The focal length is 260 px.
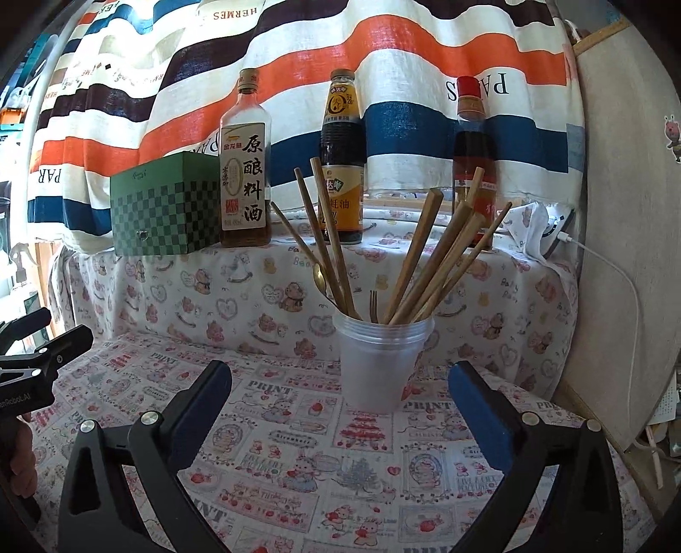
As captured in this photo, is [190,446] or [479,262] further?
[479,262]

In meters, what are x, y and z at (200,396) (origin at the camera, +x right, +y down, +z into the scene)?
(-0.048, 0.038, 0.075)

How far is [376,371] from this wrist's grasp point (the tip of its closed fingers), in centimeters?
10.6

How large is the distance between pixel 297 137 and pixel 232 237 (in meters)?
0.167

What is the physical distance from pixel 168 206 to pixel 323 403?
0.994ft

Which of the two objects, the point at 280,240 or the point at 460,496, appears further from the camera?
the point at 280,240

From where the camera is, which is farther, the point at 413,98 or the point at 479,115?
the point at 479,115

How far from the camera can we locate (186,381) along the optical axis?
0.266 meters

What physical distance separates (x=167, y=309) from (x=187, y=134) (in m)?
0.307

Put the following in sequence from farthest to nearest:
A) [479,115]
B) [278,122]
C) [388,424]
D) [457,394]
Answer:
1. [278,122]
2. [479,115]
3. [388,424]
4. [457,394]

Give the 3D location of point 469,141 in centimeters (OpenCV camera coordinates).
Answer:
(17.3, -19.6, 28.1)

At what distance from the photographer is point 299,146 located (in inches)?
12.94

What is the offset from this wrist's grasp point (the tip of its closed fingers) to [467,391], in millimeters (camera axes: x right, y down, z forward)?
(47, 4, -44)

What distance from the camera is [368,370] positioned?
225 millimetres

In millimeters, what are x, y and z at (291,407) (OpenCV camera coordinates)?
(-51, 125, 247)

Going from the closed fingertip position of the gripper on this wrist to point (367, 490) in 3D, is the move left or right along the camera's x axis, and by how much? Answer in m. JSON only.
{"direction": "right", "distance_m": 0.019}

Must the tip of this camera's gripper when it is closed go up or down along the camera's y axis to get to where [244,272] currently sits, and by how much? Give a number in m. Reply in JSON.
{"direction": "up", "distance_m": 0.054}

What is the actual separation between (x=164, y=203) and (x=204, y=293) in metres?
0.136

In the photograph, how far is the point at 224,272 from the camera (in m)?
0.314

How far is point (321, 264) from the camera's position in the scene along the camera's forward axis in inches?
8.44

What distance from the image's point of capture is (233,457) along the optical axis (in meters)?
0.174

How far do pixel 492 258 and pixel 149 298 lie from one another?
50.5cm

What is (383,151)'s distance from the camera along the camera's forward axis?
0.262 m

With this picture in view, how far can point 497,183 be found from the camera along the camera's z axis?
0.286 metres

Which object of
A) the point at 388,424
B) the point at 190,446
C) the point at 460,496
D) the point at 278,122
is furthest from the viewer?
the point at 278,122

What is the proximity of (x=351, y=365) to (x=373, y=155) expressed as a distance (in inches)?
8.93

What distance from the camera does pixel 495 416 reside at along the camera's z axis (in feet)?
0.213
